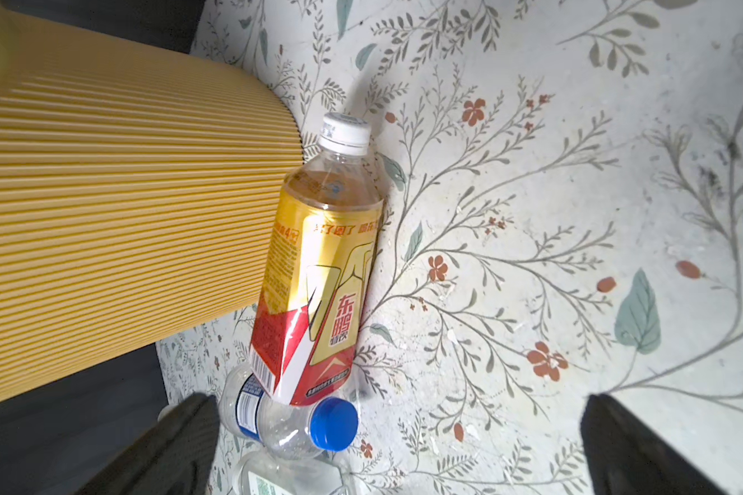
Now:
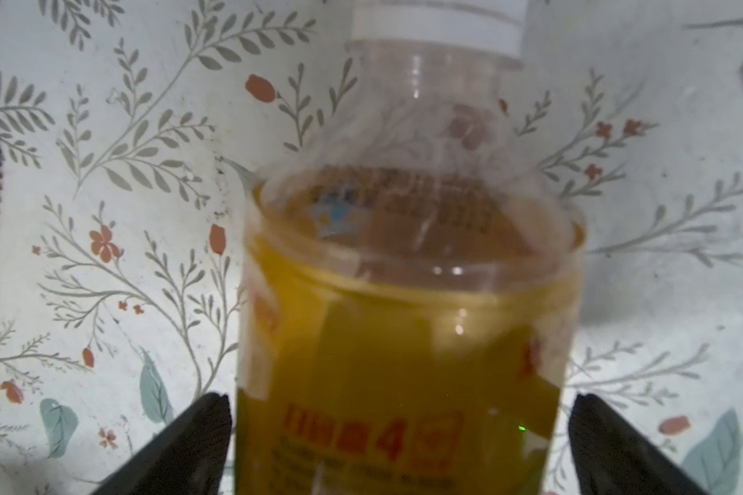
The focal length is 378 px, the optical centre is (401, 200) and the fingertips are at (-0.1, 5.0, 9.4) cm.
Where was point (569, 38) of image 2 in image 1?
[506, 63]
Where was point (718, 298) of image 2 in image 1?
[611, 189]
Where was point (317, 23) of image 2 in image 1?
[409, 84]
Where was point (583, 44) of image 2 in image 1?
[513, 64]
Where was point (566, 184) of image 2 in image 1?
[517, 135]
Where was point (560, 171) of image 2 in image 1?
[513, 129]
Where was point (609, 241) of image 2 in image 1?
[543, 163]
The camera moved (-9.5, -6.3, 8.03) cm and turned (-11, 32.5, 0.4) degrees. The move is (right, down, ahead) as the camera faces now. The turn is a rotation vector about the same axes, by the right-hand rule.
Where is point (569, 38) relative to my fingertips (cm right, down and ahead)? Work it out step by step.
Same point in image 1: (506, 63)
Lens distortion: small
Without the rotation = (506, 63) rotated by (11, -32.5, -0.4) degrees = (283, -29)
Parallax in x = 283 - 569 = -286 px
Pixels from centre = 283 - 401 = -118 px
Depth = (focal length * move right - pixels from centre * move ahead) / parallax = (378 * (-9.5) - (-118) * 8.03) / (-286) = (-3591 - (-947.54)) / (-286) = -2643.46 / (-286) = 9.2 cm
Right of the camera: about 4.1 cm
Down from the camera: about -3.7 cm
Offset = (right, down, depth) - fingertips = (4.1, -3.7, 9.2) - (-0.1, 5.0, 9.4) = (4.2, -8.7, -0.2) cm
Is that point where the fingertips would close? no
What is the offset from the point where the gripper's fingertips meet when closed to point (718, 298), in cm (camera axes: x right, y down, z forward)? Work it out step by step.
Same point in image 1: (611, 189)
Lens distortion: small
Without the rotation = (611, 189) rotated by (11, -32.5, -0.4) degrees = (379, 119)
Parallax in x = 379 - 718 = -339 px
Pixels from centre = 379 - 401 = -22 px
Depth = (focal length * move right - pixels from centre * move ahead) / parallax = (378 * (-9.5) - (-22) * 8.03) / (-339) = (-3591 - (-176.66)) / (-339) = -3414.34 / (-339) = 10.1 cm
Right of the camera = (x - centre x) * depth / focal length = (718 - 401) * 10.1 / 378 = 8.5 cm
Down from the camera = (y - centre y) * depth / focal length = (298 - 200) * 10.1 / 378 = 2.6 cm
Offset = (right, down, depth) - fingertips = (8.5, 2.6, 10.1) - (-0.1, 5.0, 9.4) = (8.6, -2.4, 0.7) cm
Is that point where the fingertips would close? no
